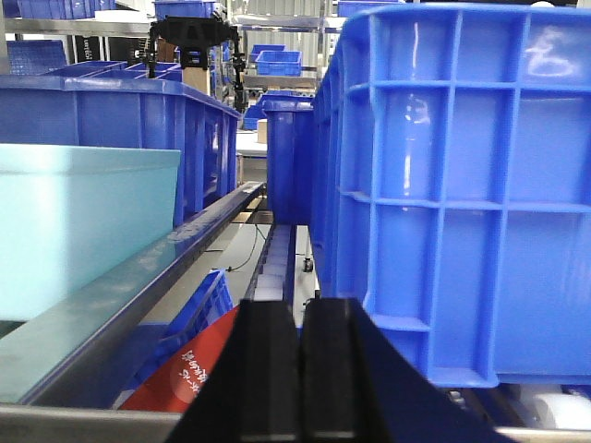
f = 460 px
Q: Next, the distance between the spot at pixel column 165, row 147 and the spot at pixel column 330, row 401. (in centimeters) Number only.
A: 48.4
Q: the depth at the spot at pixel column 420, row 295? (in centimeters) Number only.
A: 21.1
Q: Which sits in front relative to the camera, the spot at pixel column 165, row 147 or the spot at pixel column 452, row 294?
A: spot at pixel column 452, row 294
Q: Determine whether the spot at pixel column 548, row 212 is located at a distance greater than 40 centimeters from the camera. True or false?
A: False.
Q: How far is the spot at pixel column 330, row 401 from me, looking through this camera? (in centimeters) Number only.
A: 7.7
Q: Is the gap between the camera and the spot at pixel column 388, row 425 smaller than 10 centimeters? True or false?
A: True.
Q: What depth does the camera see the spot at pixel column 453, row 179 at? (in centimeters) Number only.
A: 20.1
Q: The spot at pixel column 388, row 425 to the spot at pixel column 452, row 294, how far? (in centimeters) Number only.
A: 16.5
